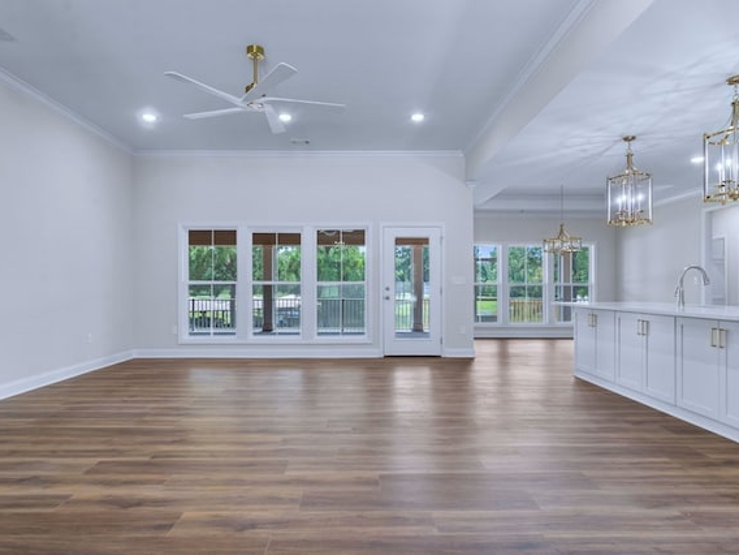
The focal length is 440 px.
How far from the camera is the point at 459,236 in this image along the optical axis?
6.78 meters

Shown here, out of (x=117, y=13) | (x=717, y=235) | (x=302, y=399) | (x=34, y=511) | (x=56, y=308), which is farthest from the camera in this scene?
(x=717, y=235)

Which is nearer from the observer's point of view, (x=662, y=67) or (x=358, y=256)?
(x=662, y=67)

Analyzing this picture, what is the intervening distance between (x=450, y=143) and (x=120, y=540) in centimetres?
589

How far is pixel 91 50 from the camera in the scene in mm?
3808

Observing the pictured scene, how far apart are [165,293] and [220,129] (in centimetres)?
262

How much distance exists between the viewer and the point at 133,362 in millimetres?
6175

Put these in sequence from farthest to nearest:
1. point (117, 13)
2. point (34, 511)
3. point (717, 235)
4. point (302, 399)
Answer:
point (717, 235) > point (302, 399) > point (117, 13) > point (34, 511)

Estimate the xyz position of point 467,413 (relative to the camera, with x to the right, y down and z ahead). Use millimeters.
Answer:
(841, 1167, 3799)

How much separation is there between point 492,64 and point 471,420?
10.4 ft

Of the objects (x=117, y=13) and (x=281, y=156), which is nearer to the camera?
(x=117, y=13)

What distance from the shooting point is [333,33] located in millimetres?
3570

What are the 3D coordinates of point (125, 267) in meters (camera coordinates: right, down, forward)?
(-3.59, -0.14, 6.41)

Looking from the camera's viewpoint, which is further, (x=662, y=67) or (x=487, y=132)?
(x=487, y=132)

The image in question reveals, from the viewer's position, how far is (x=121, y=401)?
4138 millimetres

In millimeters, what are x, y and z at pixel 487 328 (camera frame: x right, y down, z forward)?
(2700, 1181, 10175)

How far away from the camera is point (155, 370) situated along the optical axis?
5642 millimetres

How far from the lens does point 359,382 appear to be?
4995mm

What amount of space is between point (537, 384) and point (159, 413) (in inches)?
153

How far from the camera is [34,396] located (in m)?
4.28

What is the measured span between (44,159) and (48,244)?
93cm

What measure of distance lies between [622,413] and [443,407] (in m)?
1.52

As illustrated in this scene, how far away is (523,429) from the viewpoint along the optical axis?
339 cm
